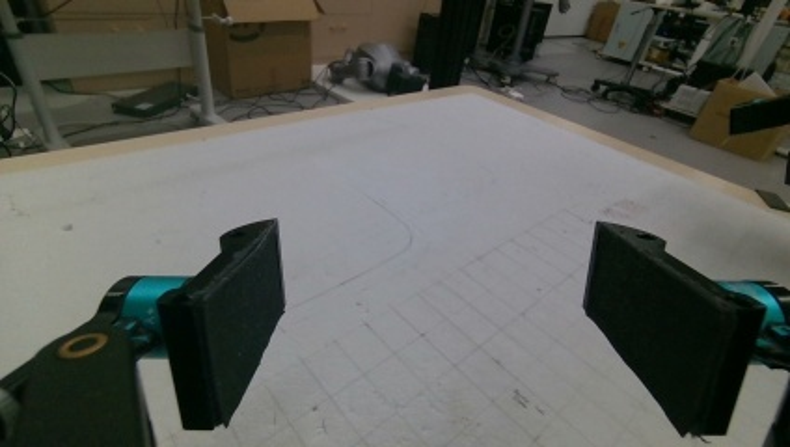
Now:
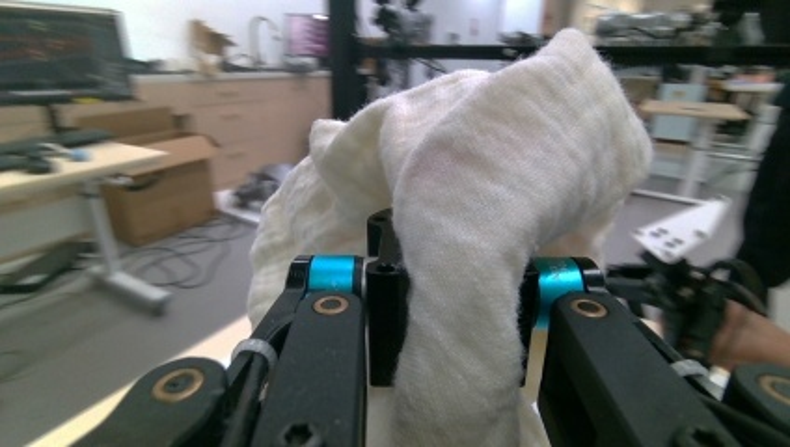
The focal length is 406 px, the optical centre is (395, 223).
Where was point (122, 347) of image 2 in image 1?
hidden
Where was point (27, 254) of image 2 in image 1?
[140, 86]
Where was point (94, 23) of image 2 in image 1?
out of view
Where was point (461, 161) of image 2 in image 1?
out of view
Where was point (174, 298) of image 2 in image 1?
hidden
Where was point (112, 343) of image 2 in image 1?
hidden
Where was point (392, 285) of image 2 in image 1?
moved
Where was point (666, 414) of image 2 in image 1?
on the gripper
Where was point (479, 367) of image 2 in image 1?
out of view
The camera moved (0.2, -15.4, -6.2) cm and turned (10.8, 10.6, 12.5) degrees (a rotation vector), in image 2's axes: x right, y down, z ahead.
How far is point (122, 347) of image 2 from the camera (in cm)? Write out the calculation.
In image 1: hidden, so can't triangulate
Depth ≈ 144.0 cm
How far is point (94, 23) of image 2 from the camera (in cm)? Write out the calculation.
In image 1: out of view, so can't triangulate
Depth ≈ 144.0 cm
